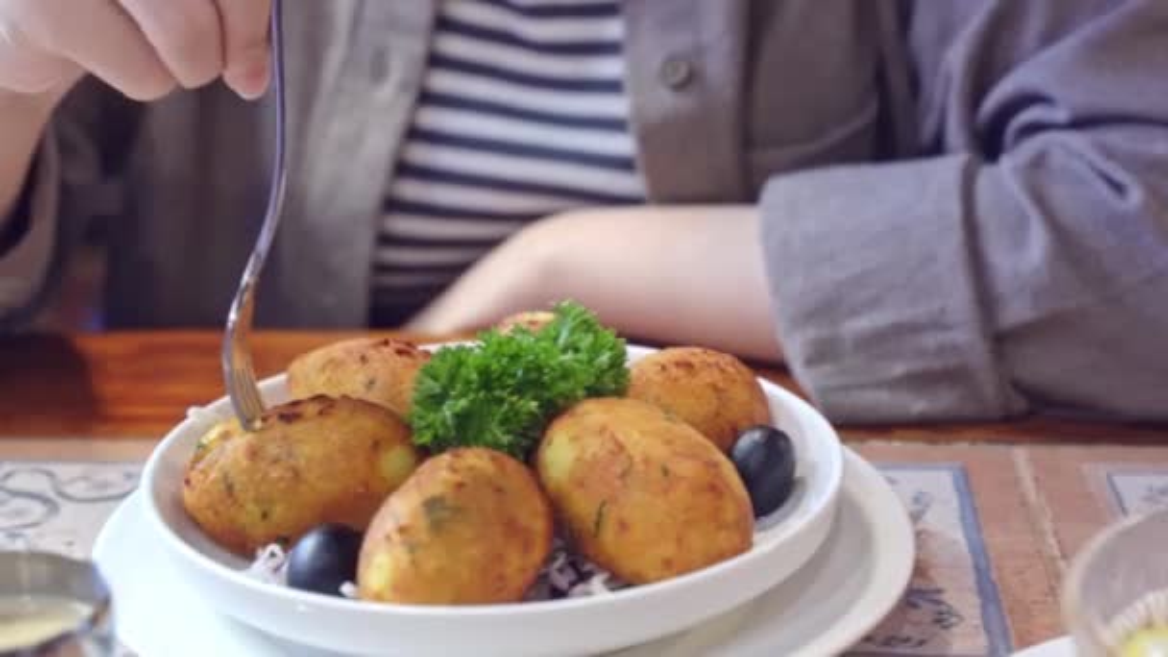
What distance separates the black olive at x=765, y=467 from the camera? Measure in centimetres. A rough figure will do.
About 69 centimetres from the camera.
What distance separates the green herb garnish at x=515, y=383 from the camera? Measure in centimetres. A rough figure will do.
About 69 centimetres from the camera.
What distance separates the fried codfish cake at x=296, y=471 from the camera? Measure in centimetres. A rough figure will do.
About 67 centimetres from the camera.
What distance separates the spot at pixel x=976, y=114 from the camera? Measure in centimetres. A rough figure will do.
About 102 centimetres from the camera.
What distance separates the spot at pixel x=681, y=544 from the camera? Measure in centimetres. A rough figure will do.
About 64 centimetres from the camera.
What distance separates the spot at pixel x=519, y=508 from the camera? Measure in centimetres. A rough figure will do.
About 63 centimetres from the camera.
